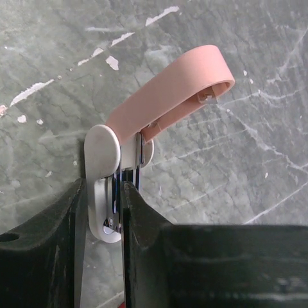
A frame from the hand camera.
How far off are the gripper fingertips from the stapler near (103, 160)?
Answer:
2 centimetres
